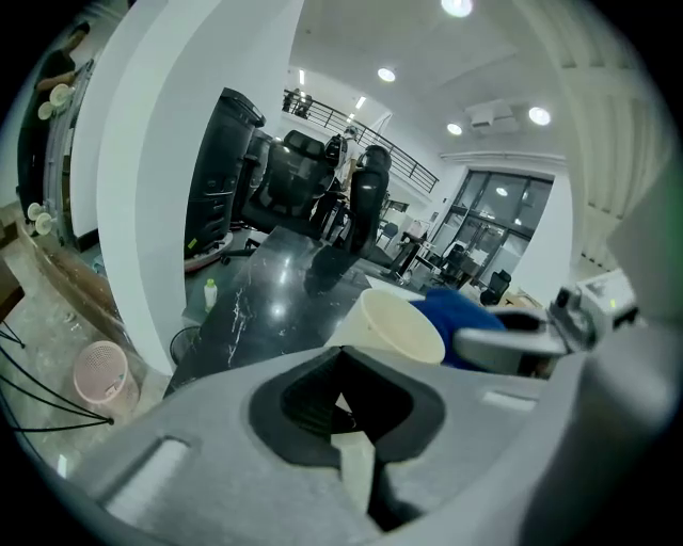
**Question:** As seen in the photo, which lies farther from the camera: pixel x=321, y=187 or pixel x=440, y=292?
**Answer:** pixel x=321, y=187

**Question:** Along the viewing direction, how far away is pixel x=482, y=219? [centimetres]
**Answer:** 427.7

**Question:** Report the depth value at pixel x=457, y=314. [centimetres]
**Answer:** 12.7

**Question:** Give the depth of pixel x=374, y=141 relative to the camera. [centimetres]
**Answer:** 487.3

